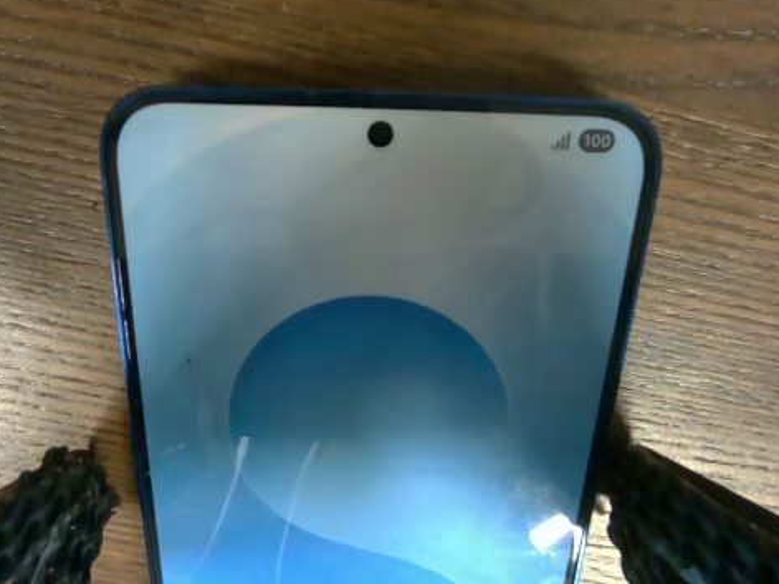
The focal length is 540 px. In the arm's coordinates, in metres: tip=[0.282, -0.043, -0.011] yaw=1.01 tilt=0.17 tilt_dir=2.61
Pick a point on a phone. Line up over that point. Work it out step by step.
Phone: pixel (379, 244)
Spot straight below the gripper: (358, 476)
Error right in the picture ≈ 0.003 m
Error up in the picture ≈ 0.043 m
Picture right, in the arm's axes = (cos(yaw), sin(yaw)) = (cos(1.01), sin(1.01)) = (0.532, 0.847)
Picture up, in the arm's axes = (-sin(yaw), cos(yaw)) = (-0.847, 0.532)
Move = error right · picture right + error up · picture up = 0.003 · (0.532, 0.847) + 0.043 · (-0.847, 0.532) = (-0.035, 0.025) m
New position = tip + move = (0.282, -0.043) + (-0.035, 0.025) = (0.247, -0.018) m
Distance to move = √((-0.035)² + 0.025²) = 0.043 m
Already lined up (within 0.02 m)? 0.043 ≥ 0.02, so no
